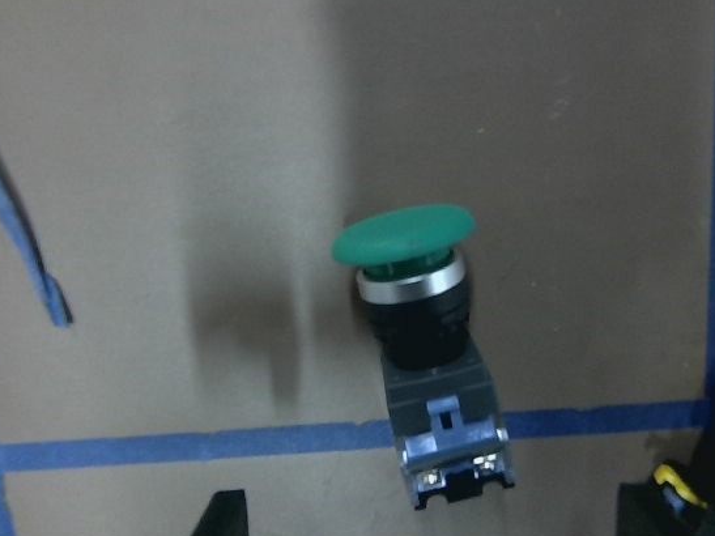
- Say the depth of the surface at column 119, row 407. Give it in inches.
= 7.8
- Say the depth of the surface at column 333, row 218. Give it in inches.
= 7.3
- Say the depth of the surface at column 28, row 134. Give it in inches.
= 7.2
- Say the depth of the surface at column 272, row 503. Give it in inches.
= 8.0
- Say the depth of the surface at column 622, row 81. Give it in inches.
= 7.0
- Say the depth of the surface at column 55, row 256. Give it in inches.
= 7.4
